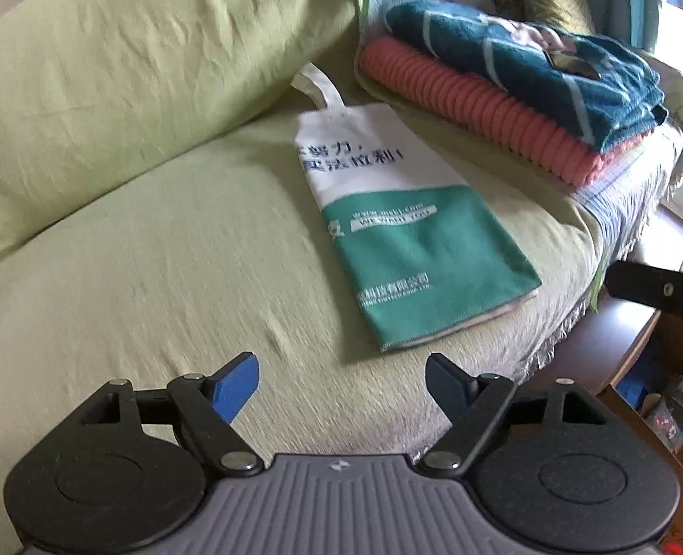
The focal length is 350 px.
Quick one: depth of the point at (636, 212), in cm?
44.9 cm
How far is the point at (542, 137) from me, looking through this camera, in cm?
38.3 cm
Along the optical axis, what's the offset from the point at (119, 342) to the point at (167, 208), in cm?
13.8 cm
Estimate the camera's range to the point at (246, 149). Report lengths in cm.
51.7 cm
Depth to the point at (255, 208), please. Report lengths in cm.
38.7 cm
distance camera the point at (137, 88)
Report lengths in cm.
45.2 cm
